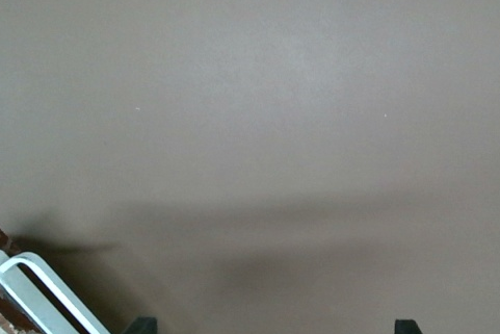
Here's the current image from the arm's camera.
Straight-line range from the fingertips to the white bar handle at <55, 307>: 38.3 cm.
